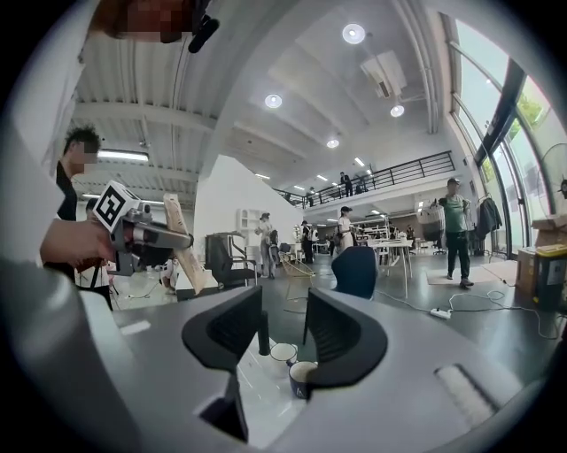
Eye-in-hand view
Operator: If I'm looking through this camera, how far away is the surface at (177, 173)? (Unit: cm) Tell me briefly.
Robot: 260 cm.
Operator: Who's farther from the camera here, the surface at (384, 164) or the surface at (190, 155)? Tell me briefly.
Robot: The surface at (384, 164).
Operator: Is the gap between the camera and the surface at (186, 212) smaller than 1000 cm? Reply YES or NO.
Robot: YES
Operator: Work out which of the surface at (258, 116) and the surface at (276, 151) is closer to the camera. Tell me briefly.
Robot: The surface at (258, 116) is closer.
